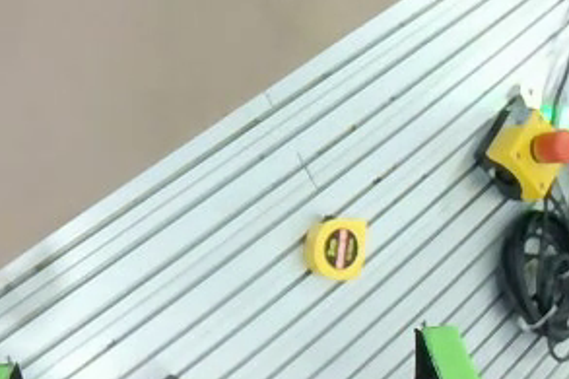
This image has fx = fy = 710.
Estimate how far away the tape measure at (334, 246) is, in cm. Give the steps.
Real size: about 5.7 cm
Edges: (334, 218), (334, 278)
Size in the image = 278 - 218 = 60 px
Depth = focal length * real size / size in the image = 710 * 5.7 / 60 = 67.5 cm
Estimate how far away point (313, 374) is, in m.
0.670
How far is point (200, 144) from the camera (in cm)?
62.8
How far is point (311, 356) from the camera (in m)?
0.671
